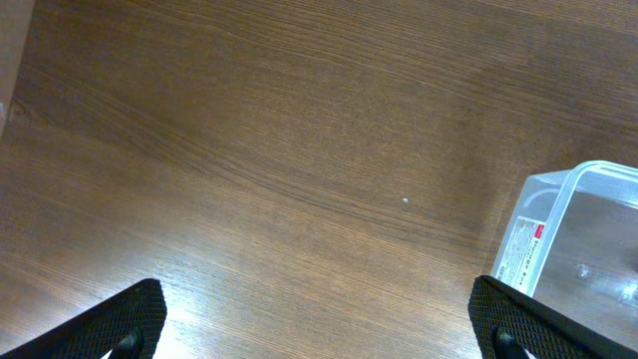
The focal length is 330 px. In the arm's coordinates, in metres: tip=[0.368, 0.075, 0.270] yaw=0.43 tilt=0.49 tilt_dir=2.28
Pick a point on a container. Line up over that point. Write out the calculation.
Container: at (565, 262)
Going straight down, the gripper lands at: (355, 212)
Gap right in the image ≈ 0.223 m
Gap up in the image ≈ -0.048 m
Image right, in the arm's axes = (cos(yaw), sin(yaw)) = (cos(0.43), sin(0.43)) = (0.909, 0.417)
Image up, in the arm's axes = (-sin(yaw), cos(yaw)) = (-0.417, 0.909)
Move = gap right × image right + gap up × image up = 0.223 × (0.909, 0.417) + (-0.048) × (-0.417, 0.909) = (0.223, 0.049) m
Target = tip + move = (0.368, 0.075) + (0.223, 0.049) = (0.591, 0.124) m
Distance to move = √(0.223² + 0.049²) = 0.228 m
Lined up already (within 0.02 m)? 0.228 ≥ 0.02, so no
